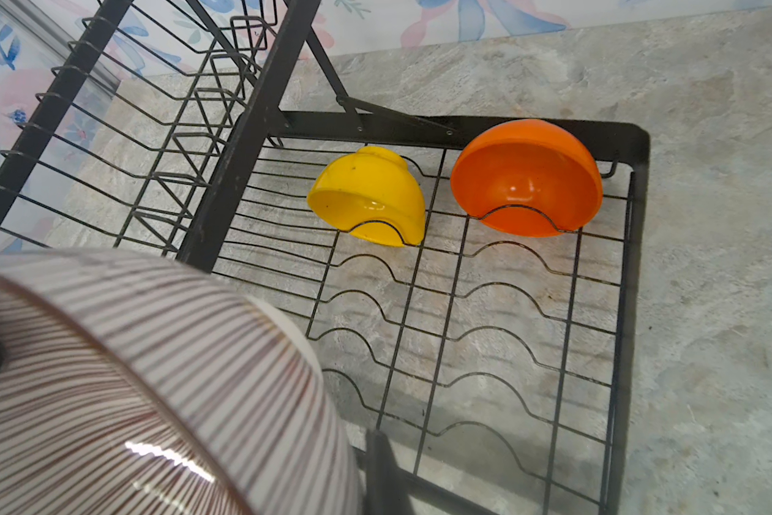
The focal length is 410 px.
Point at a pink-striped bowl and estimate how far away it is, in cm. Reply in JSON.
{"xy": [145, 456], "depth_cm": 11.9}
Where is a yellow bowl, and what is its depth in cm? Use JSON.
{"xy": [365, 196], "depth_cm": 32.8}
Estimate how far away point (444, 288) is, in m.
0.384
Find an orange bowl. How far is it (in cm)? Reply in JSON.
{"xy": [529, 165], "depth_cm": 32.7}
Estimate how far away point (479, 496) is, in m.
0.316
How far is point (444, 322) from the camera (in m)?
0.373
